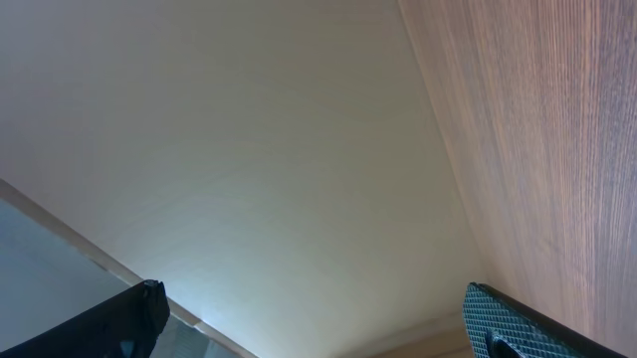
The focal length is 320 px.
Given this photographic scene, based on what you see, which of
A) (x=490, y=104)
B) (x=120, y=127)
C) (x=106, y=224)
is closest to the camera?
(x=490, y=104)

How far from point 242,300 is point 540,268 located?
2.160ft

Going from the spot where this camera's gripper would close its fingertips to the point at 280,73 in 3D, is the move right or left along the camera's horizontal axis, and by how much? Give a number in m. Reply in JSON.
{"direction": "left", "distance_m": 0.058}

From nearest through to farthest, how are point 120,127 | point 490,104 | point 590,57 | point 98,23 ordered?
point 590,57, point 490,104, point 98,23, point 120,127

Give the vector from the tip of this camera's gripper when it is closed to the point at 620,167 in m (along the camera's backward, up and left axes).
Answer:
(-0.131, 0.042, -0.215)

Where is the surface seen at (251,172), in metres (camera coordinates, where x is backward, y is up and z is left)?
(-0.633, 0.010, 0.126)

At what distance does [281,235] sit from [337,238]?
133 millimetres

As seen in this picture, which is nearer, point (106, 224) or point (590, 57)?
point (590, 57)

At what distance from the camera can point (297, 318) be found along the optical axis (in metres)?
0.896

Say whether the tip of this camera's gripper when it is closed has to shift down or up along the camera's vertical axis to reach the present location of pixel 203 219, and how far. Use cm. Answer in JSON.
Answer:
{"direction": "down", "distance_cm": 5.3}

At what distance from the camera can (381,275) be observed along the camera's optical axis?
851 mm

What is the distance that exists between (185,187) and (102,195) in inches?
6.52

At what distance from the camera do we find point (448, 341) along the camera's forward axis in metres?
0.959

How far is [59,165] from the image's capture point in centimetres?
59.2

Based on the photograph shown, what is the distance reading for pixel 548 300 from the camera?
0.503 metres

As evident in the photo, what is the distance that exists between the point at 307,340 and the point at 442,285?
426 millimetres

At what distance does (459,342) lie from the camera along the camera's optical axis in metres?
0.945

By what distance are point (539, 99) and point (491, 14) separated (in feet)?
0.288

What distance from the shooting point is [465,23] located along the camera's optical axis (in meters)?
0.340

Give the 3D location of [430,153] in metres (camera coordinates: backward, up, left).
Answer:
(-0.669, 0.050, -0.238)

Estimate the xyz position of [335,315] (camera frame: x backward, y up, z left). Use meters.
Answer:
(-0.910, -0.390, -0.058)

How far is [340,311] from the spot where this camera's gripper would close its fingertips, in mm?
882

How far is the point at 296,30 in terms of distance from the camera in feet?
1.642

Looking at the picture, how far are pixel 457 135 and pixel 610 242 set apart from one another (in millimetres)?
306

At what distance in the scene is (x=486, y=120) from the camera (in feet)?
1.345

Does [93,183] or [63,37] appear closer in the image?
[63,37]

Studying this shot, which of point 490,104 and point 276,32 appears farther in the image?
point 276,32
